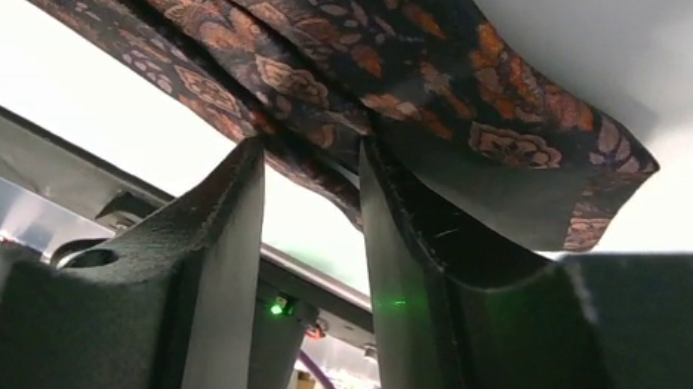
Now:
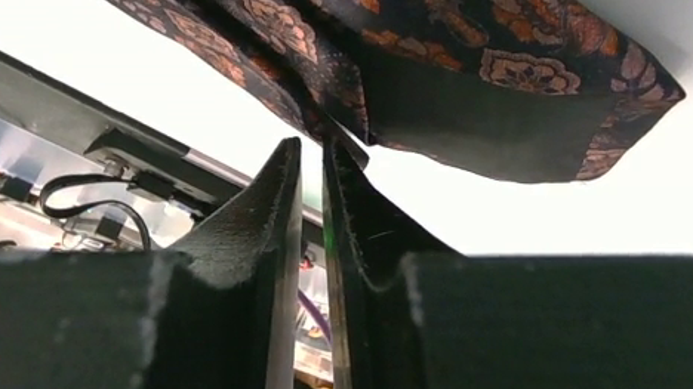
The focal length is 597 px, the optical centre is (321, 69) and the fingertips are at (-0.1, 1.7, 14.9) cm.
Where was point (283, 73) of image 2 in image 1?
[281, 129]
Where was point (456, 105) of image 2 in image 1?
[449, 166]
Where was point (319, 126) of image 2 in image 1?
[320, 177]
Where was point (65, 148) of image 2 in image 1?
[77, 213]
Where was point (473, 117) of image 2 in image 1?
[462, 184]
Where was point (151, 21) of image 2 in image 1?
[159, 80]
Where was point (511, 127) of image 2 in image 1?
[498, 197]
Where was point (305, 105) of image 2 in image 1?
[304, 160]
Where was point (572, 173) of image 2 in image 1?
[559, 243]
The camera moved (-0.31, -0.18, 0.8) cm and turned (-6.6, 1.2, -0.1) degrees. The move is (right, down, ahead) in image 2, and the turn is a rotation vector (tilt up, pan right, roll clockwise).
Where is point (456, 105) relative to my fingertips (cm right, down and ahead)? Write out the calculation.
Same point in image 1: (449, 166)
Lens distortion: small
Corrected for the turn = (449, 166) rotated by (6.6, -1.2, 0.1) degrees = (434, 96)
Disparity in x = 434 - 456 = -22 px
Pixels from centre = 434 - 321 = 113 px
Depth = (focal length * move right - pixels from centre * move ahead) / disparity = (597 * (-0.31) - 113 * 0.8) / (-22) = (-185.07 - 90.4) / (-22) = -275.47 / (-22) = 12.5 cm
Right of the camera = (x - centre x) * depth / focal length = (456 - 321) * 12.5 / 597 = 2.8 cm
Down from the camera = (y - centre y) * depth / focal length = (105 - 69) * 12.5 / 597 = 0.8 cm
From the fingertips = (right, down, depth) - fingertips = (2.8, 0.8, 12.5) - (-0.1, 1.7, 14.9) = (2.9, -0.9, -2.4) cm
Between the fingers? no
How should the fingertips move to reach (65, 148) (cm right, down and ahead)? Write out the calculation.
Same point in image 1: (77, 213)
Lens distortion: small
Corrected for the turn = (77, 213) rotated by (6.6, -1.2, 0.1) degrees = (67, 142)
Disparity in y = 142 - 148 = -6 px, too small to triangulate
Depth ~ 35.7 cm
Right of the camera ~ -15.5 cm
Down from the camera ~ 4.8 cm
From the fingertips = (right, down, depth) - fingertips = (-15.5, 4.8, 35.7) - (-0.1, 1.7, 14.9) = (-15.4, 3.1, 20.8) cm
Between the fingers? no
